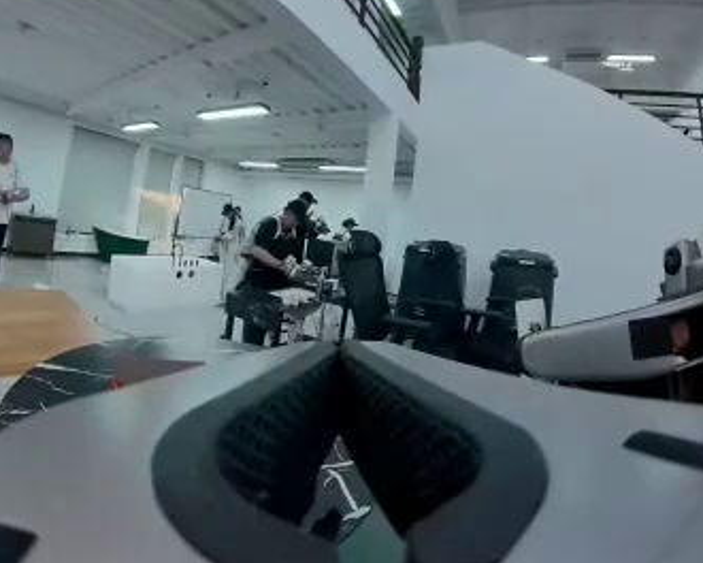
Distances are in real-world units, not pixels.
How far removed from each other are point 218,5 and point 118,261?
360.9 cm

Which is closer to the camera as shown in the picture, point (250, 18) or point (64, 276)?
point (250, 18)

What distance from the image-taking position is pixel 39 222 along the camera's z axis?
4275 millimetres

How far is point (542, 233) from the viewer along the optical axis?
348.2cm

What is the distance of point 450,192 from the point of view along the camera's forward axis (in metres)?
3.825

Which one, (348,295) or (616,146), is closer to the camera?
(348,295)

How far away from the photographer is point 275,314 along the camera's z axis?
2.094m

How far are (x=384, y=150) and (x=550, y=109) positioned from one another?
2.211 m

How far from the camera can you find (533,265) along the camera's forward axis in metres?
2.799

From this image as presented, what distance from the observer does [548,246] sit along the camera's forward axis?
3.475m

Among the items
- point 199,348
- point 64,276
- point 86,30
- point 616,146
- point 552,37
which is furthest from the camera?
point 552,37

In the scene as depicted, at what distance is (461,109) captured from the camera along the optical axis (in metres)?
3.640

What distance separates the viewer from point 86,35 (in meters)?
1.967

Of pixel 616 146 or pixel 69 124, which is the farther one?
pixel 69 124

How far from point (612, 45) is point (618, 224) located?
5.972m

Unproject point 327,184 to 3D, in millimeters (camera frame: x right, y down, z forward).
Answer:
(-536, -2098, 6778)

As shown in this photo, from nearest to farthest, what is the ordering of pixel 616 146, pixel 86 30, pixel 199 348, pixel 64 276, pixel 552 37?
pixel 199 348
pixel 86 30
pixel 616 146
pixel 64 276
pixel 552 37

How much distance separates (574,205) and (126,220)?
7.510 meters

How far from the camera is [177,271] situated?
421.1 centimetres

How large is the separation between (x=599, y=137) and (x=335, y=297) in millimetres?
3557

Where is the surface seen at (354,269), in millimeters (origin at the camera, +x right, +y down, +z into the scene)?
(20, -68, 1953)

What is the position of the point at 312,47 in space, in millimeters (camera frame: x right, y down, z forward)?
(-284, -1664, 1894)

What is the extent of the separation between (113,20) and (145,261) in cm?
291.3
